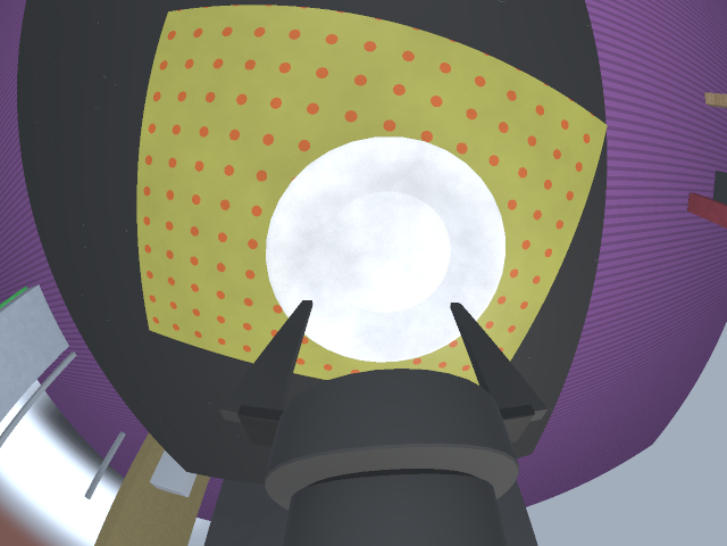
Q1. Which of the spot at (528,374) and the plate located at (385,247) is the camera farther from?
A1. The spot at (528,374)

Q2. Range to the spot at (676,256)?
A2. 46.6 inches

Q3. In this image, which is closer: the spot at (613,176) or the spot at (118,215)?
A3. The spot at (118,215)

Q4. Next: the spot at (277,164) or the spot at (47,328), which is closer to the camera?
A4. The spot at (277,164)

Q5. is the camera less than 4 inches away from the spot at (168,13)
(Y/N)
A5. N

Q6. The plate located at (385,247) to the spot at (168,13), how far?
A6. 10.2 inches

